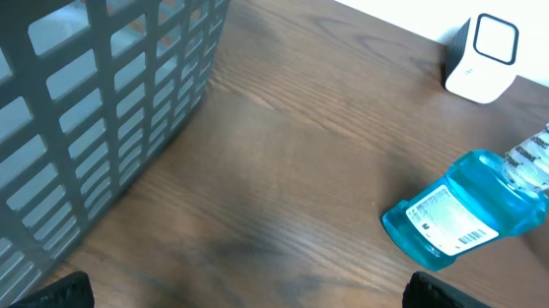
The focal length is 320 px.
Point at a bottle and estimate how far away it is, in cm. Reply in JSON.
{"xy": [485, 203], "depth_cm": 25.7}
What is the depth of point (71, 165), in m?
0.20
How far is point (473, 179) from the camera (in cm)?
26.0
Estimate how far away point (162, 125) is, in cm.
30.2
